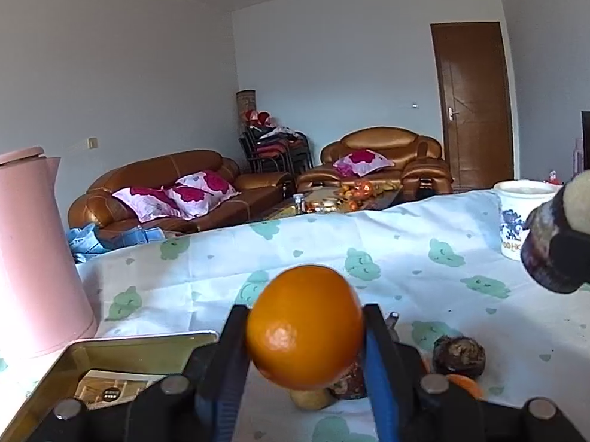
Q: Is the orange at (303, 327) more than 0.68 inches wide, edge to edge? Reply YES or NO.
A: YES.
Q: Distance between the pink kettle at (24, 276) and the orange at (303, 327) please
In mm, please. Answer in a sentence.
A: A straight line from the pink kettle at (24, 276) to the orange at (303, 327) would be 351 millimetres long.
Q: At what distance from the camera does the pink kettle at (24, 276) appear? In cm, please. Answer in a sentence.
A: The depth of the pink kettle at (24, 276) is 29.3 centimetres.
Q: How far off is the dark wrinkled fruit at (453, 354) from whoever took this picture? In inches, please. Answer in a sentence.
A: The distance from the camera to the dark wrinkled fruit at (453, 354) is 9.7 inches.
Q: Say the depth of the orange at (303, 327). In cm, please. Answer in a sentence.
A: The depth of the orange at (303, 327) is 9.6 centimetres.
